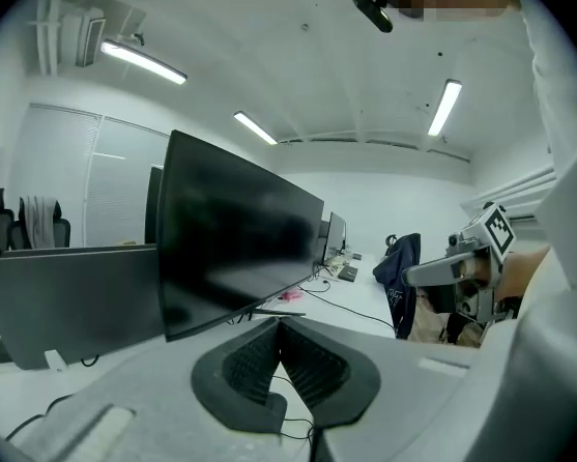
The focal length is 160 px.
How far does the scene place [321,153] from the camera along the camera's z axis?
4.259 meters

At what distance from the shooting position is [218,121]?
281.6 cm

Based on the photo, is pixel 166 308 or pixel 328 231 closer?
pixel 166 308

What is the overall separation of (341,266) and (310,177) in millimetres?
3474

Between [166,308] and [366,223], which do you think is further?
[366,223]

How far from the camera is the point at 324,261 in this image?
3.524 ft

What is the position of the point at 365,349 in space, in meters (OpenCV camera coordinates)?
(0.033, 0.048, 0.051)

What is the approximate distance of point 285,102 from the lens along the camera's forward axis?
2852 millimetres

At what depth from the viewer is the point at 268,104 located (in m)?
2.968

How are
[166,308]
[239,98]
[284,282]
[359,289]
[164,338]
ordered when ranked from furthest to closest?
[239,98] → [359,289] → [284,282] → [164,338] → [166,308]

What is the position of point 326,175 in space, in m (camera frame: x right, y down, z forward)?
(1.055, -1.527, 4.138)

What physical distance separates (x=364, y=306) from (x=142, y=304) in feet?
2.810

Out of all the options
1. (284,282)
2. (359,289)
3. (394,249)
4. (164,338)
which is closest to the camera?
(164,338)

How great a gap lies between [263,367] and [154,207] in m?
0.504

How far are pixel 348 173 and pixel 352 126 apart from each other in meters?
1.181

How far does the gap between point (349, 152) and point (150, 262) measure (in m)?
4.721

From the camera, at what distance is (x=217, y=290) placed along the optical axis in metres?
0.285

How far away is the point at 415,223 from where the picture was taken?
3.112 metres

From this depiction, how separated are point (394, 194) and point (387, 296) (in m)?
3.452

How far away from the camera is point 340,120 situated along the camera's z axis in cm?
322.1

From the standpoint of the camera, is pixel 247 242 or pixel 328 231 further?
pixel 328 231

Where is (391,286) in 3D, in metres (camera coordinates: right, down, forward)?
(0.643, 0.336, 0.844)

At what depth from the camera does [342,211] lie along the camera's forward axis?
12.712 feet
